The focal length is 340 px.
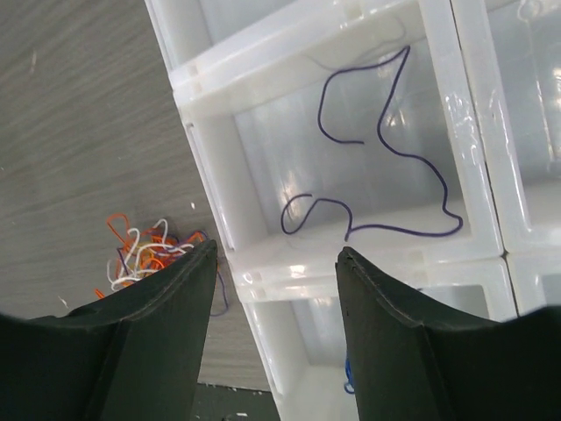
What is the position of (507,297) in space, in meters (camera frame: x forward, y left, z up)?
(0.144, -0.096, -0.037)

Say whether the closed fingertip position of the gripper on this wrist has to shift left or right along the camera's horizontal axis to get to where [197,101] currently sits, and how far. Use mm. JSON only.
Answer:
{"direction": "left", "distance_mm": 44}

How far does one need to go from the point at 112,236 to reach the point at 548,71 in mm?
391

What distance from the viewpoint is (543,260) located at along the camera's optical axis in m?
0.135

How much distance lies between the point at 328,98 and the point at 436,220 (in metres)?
0.109

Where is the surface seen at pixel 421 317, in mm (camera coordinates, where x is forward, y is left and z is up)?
(71, -29, -23)

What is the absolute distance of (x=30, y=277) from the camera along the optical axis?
471 mm

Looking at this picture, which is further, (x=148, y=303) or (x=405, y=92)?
(x=405, y=92)

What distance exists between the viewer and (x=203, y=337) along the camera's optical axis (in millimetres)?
126

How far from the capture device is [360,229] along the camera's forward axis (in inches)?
8.28

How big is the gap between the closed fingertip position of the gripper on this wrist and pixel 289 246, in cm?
7.5

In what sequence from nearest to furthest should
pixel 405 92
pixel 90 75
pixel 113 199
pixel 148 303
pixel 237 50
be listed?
pixel 148 303, pixel 237 50, pixel 405 92, pixel 90 75, pixel 113 199

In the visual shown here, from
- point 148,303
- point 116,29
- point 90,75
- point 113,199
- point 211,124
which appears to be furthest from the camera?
point 113,199

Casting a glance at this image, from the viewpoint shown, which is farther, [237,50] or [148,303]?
[237,50]

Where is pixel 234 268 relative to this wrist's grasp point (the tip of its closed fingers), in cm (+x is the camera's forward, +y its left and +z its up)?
(6.3, 2.7, -1.8)

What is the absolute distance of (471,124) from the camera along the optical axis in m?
0.135

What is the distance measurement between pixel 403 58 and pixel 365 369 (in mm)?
181

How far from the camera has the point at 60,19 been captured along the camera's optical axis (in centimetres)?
32.5

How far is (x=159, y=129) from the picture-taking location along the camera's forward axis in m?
0.306

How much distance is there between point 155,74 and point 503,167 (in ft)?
0.894

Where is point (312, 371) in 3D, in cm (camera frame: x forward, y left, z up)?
(28.2, -2.5, -13.3)

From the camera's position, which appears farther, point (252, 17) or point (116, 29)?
point (116, 29)

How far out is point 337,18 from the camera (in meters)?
0.147

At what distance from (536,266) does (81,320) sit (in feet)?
0.518

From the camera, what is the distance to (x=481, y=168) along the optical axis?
0.137 meters

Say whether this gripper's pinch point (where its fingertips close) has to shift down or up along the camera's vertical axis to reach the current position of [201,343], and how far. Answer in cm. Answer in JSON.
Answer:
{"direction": "down", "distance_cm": 3.0}
